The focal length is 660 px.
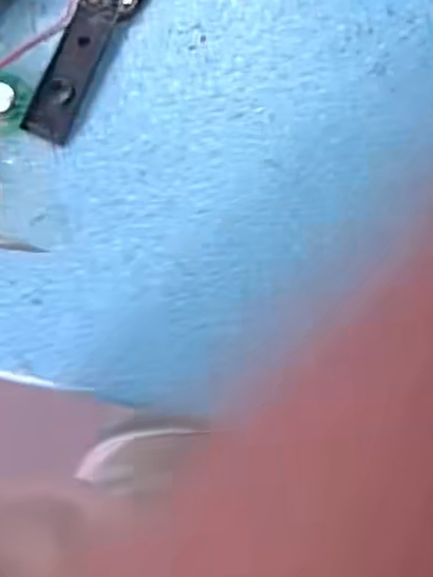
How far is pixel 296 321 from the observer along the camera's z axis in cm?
28.0

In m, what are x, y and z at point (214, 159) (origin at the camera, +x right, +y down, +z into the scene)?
(0.000, -0.058, 0.290)

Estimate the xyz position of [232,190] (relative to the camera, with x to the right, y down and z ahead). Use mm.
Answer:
(8, -44, 289)

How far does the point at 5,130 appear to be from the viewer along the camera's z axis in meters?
0.301

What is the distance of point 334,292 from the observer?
0.280m

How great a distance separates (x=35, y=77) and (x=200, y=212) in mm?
95

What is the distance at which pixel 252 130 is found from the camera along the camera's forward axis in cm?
28.6

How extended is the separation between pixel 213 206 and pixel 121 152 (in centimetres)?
4.8

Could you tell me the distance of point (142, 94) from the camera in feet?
0.969

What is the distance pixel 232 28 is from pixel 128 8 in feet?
0.158

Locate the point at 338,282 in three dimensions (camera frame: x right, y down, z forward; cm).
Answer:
(5.2, -0.3, 28.0)

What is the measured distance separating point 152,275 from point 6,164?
0.271 feet

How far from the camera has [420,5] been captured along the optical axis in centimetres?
27.2

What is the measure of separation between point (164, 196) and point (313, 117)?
0.244ft

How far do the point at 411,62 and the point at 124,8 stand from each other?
0.132 meters

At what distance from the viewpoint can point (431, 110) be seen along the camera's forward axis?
27.1 centimetres

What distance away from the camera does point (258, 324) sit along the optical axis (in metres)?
0.283

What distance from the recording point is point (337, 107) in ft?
0.918
